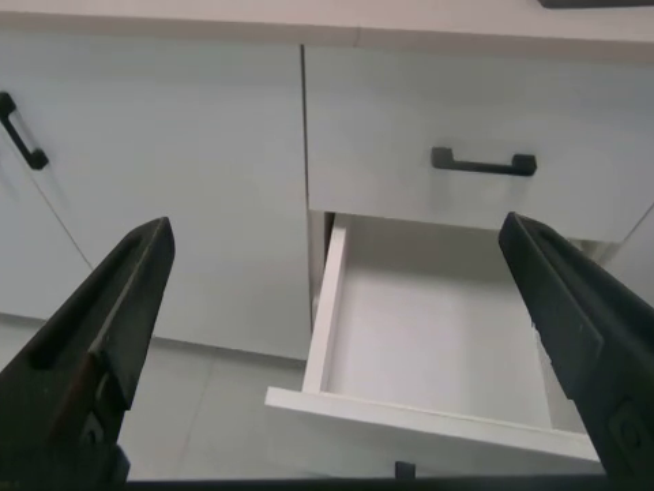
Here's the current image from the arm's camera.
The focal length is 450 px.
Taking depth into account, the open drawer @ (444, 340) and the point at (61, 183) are 579 mm apart.
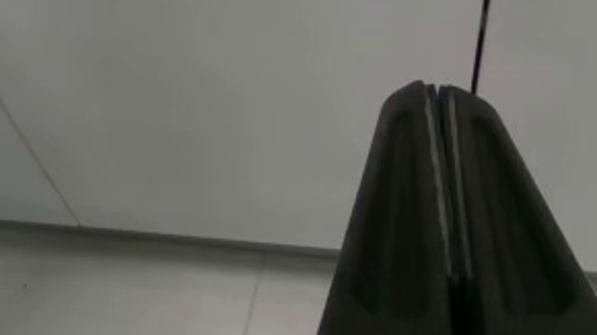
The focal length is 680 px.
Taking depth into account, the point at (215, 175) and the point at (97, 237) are 278 mm apart.
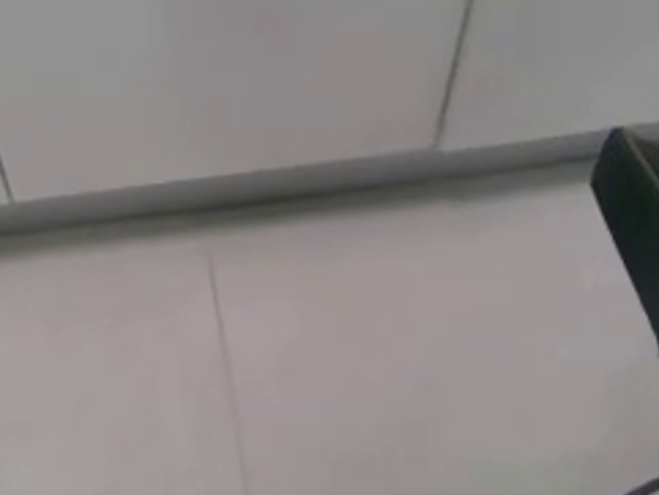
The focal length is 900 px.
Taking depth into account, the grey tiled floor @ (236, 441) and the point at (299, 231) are 230 mm apart.
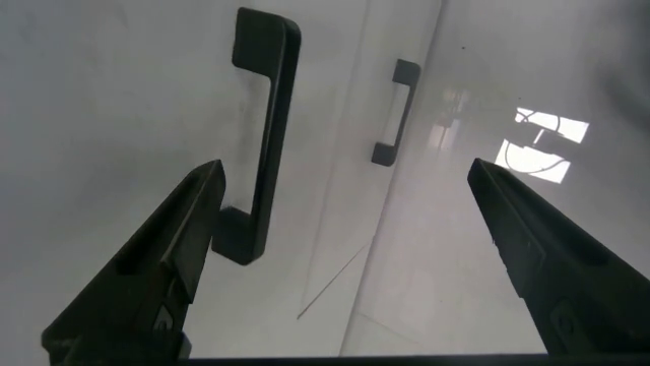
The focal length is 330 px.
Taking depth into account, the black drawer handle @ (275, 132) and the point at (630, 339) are 118 mm apart.
